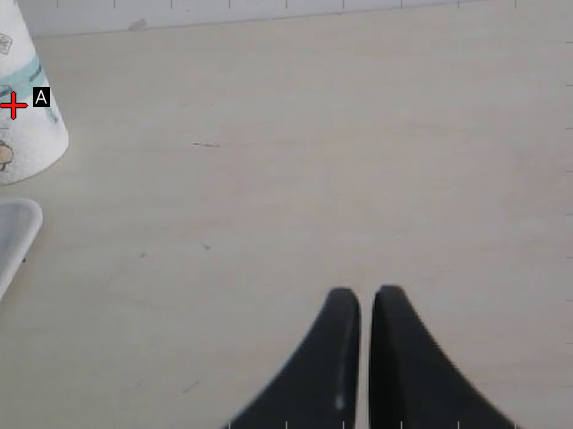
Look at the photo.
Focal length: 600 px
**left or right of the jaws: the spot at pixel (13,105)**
left

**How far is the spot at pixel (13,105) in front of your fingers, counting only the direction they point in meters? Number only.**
0.313

